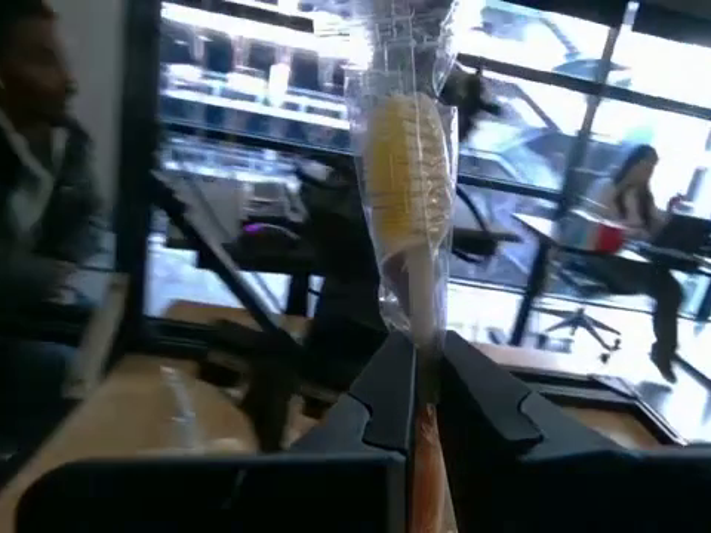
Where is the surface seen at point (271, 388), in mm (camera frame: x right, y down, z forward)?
(-52, 76, 302)

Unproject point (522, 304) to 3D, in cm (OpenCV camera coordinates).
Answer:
(98.7, 22.3, 278.9)

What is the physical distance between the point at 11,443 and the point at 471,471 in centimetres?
51.0

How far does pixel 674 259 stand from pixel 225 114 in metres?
2.393

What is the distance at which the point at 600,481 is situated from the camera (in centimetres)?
3.8

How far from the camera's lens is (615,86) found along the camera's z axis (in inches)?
118.88

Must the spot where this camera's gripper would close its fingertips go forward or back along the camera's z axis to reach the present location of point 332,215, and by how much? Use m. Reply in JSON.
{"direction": "forward", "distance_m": 0.227}

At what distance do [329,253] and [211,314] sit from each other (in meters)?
0.425

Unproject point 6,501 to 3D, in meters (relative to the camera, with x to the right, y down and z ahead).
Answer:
(-0.272, 0.184, 0.388)

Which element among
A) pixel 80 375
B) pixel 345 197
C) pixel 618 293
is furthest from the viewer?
pixel 618 293

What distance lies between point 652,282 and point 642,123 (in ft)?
4.087

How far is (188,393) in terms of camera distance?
1.821 feet

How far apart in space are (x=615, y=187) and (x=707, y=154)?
1.100 m

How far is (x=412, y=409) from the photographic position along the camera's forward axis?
0.231 feet

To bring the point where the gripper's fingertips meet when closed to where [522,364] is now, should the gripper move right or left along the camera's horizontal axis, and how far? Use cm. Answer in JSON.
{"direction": "right", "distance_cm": 24.7}

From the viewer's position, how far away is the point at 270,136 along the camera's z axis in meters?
2.485

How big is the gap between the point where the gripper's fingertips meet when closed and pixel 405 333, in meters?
0.009

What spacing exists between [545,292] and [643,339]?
0.659 m

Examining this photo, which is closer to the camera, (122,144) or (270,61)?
(122,144)

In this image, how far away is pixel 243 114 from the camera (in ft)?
8.092

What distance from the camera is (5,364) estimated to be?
55.5 cm

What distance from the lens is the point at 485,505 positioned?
2.63 inches

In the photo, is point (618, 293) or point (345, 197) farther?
point (618, 293)

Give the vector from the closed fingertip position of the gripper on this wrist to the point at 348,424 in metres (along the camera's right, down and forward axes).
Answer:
(-0.017, 0.003, -0.044)

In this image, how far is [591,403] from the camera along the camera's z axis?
68.3cm

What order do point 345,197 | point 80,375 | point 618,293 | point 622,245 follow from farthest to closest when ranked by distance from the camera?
1. point 618,293
2. point 622,245
3. point 80,375
4. point 345,197

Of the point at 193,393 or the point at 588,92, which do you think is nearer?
the point at 193,393
